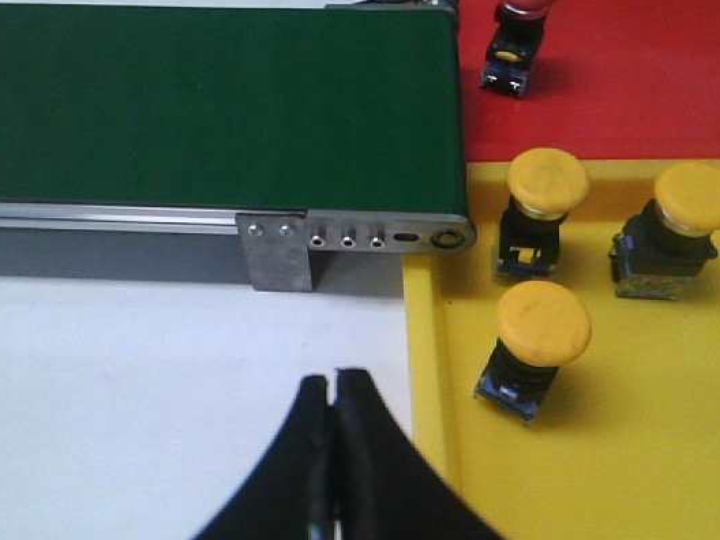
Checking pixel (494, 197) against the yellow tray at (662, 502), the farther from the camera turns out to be pixel (494, 197).
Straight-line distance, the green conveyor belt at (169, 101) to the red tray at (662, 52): 34.1 cm.
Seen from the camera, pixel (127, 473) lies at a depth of 32.1 cm.
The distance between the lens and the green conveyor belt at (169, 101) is 35.1 cm.
